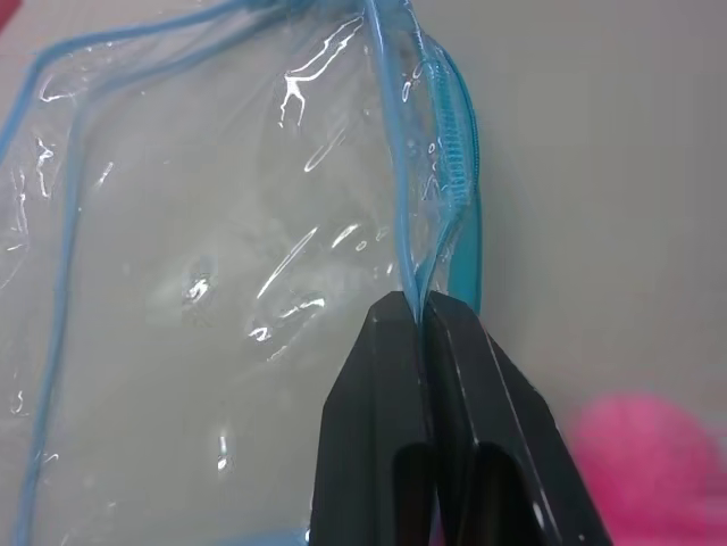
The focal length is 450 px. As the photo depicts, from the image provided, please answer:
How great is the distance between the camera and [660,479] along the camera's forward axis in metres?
0.108

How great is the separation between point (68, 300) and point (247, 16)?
0.510 ft

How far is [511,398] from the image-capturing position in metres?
0.063

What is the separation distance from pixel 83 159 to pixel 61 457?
13.9cm

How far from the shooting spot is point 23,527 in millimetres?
188

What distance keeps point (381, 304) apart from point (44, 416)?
0.198 meters

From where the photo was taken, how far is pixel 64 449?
192 mm

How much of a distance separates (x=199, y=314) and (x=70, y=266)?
0.096 m

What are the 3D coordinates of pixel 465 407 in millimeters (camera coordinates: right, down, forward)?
(14, 18, 61)

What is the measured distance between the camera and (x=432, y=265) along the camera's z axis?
9.2 centimetres

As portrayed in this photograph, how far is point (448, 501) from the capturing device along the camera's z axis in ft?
0.207

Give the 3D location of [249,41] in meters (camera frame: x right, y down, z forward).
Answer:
(-0.050, -0.102, 0.193)

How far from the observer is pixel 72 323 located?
8.11 inches

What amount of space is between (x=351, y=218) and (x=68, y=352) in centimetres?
15.5

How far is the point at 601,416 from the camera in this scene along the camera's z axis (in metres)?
0.118

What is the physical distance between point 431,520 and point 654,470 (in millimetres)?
81

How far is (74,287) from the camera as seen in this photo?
20.9cm

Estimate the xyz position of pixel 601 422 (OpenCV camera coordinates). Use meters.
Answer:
(0.063, 0.039, 0.118)
